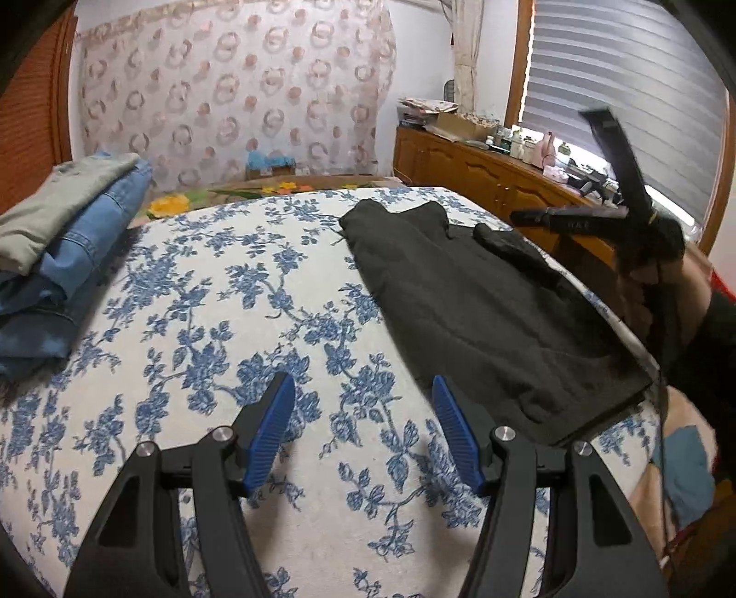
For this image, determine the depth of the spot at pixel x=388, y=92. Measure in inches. About 65.6 in
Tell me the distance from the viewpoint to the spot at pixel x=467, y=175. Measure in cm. About 144.9 cm
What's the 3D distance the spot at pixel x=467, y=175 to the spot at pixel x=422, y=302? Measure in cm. About 157.7 cm
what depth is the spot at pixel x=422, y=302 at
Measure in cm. About 18.3 cm
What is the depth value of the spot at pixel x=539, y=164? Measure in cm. About 118.5 cm
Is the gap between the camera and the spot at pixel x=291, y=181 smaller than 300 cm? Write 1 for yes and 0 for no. 1
